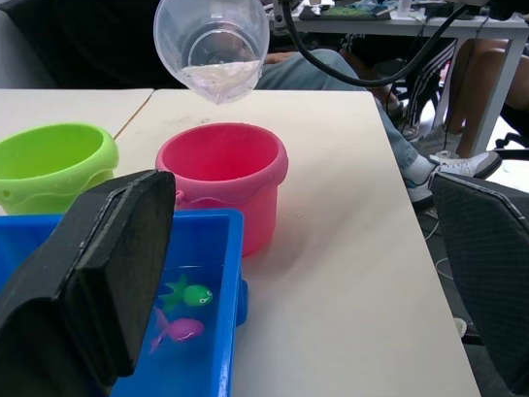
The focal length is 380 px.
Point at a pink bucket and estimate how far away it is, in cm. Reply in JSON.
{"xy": [231, 165], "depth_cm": 35.8}
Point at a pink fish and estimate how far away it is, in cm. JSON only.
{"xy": [181, 329], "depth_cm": 25.2}
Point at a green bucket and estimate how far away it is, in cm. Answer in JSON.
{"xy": [20, 184], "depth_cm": 28.2}
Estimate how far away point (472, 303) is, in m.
0.08
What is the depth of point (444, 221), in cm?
9.4
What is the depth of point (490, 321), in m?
0.07
